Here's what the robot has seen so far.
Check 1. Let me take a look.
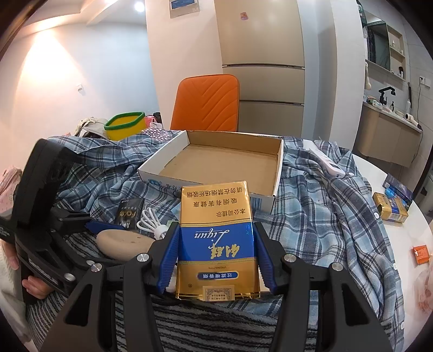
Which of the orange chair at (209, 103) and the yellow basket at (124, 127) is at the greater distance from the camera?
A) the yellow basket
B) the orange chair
B

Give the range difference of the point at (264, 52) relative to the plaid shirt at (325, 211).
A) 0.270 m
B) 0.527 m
B

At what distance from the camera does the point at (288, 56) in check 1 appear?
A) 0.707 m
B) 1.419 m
A

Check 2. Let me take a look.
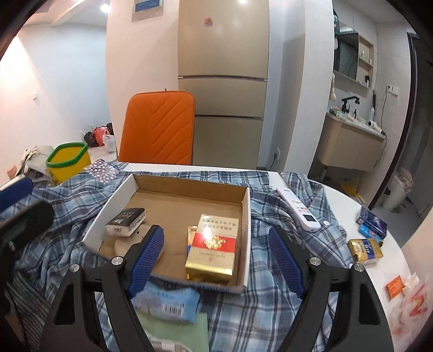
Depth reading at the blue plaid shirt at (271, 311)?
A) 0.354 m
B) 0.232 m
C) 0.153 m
C

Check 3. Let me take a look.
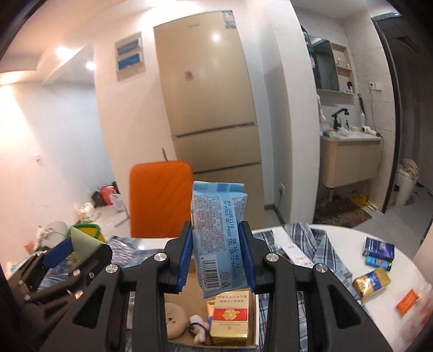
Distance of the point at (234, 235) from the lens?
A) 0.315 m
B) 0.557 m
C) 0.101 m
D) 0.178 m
C

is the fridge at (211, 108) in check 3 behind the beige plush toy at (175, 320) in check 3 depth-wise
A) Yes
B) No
A

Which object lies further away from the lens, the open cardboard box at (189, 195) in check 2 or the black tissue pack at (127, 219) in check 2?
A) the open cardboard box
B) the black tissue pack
A

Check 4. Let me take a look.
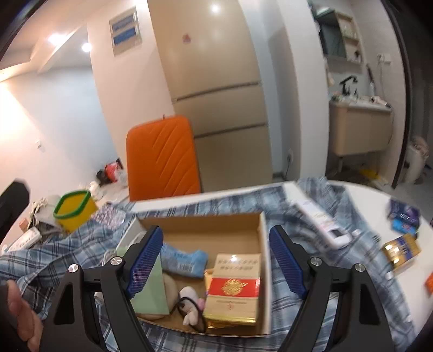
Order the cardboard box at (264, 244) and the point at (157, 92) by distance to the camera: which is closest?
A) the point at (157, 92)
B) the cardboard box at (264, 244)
B

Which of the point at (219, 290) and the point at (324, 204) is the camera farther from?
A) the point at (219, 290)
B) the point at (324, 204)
B

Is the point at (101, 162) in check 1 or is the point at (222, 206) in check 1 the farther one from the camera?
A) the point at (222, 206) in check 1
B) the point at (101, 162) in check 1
B

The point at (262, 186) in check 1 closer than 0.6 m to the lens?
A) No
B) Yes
B

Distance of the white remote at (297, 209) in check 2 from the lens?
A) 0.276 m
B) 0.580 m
A

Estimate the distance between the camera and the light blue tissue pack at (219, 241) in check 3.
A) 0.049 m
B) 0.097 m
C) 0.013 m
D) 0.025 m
B

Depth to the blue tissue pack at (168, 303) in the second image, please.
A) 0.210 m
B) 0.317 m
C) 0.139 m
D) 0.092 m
C

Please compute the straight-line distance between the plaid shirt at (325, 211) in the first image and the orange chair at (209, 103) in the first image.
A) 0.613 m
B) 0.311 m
A

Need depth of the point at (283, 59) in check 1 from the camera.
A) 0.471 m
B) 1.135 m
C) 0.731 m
C

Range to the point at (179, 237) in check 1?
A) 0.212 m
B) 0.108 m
B

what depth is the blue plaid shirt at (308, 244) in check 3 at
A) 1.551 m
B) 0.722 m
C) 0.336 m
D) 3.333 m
C

